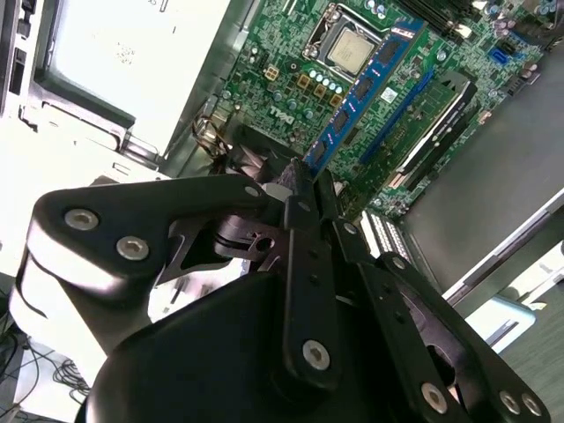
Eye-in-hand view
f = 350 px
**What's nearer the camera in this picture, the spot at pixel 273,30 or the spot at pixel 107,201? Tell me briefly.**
Going with the spot at pixel 107,201.

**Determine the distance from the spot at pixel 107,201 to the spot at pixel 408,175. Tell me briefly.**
Best guess: 35.3 centimeters.

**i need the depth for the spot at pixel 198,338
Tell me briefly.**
Approximately 6.5 centimeters.

